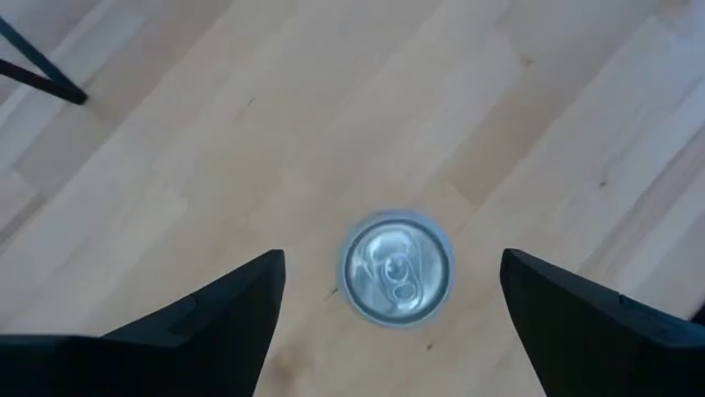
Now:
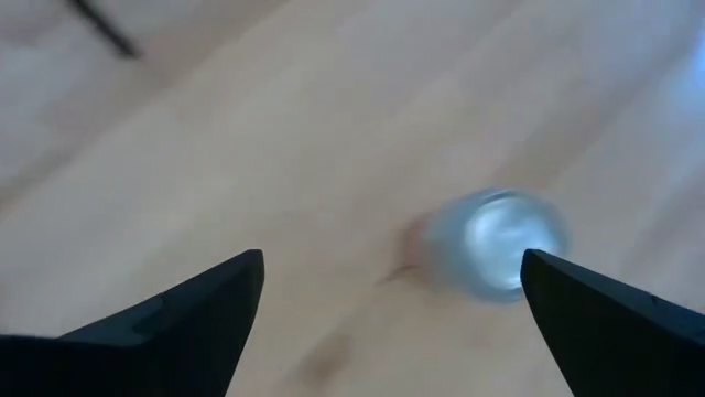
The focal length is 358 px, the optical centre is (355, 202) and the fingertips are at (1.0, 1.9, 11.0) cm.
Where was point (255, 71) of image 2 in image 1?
[194, 96]
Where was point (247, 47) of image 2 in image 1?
[184, 74]
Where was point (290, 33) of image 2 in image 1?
[222, 52]
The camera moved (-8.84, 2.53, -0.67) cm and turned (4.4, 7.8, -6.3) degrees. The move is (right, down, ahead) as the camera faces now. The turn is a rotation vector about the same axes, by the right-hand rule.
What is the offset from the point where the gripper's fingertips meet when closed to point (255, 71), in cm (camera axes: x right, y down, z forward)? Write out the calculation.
Same point in image 1: (194, 96)
Lens distortion: small
Without the rotation = (194, 96) rotated by (-4.4, -7.8, 6.3) degrees = (148, 98)
Disparity in x = 148 - 255 = -107 px
Pixels from centre = 148 - 355 = -207 px
Depth = (focal length × move right - pixels from centre × move ahead) / disparity = (358 × (-8.84) - (-207) × (-0.67)) / (-107) = (-3164.72 - 138.69) / (-107) = -3303.41 / (-107) = 30.9 cm
Right of the camera ≈ -8.7 cm
Down from the camera ≈ -11.4 cm
Offset = (right, down, depth) - fingertips = (-8.7, -11.4, 30.9) - (1.0, 1.9, 11.0) = (-9.7, -13.3, 19.9) cm
Would the fingertips close on that exact spot? no
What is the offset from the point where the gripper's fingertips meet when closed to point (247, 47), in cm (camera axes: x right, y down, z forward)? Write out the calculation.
Same point in image 1: (184, 74)
Lens distortion: small
Without the rotation = (184, 74) rotated by (-4.4, -7.8, 6.3) degrees = (140, 75)
Disparity in x = 140 - 247 = -107 px
Pixels from centre = 140 - 355 = -215 px
Depth = (focal length × move right - pixels from centre × move ahead) / disparity = (358 × (-8.84) - (-215) × (-0.67)) / (-107) = (-3164.72 - 144.05) / (-107) = -3308.77 / (-107) = 30.9 cm
Right of the camera = (x - centre x) × depth / focal length = (247 - 355) × 30.9 / 358 = -9.3 cm
Down from the camera = (y - centre y) × depth / focal length = (47 - 202) × 30.9 / 358 = -13.4 cm
Offset = (right, down, depth) - fingertips = (-9.3, -13.4, 30.9) - (1.0, 1.9, 11.0) = (-10.3, -15.3, 19.9) cm
Would the fingertips close on that exact spot? no
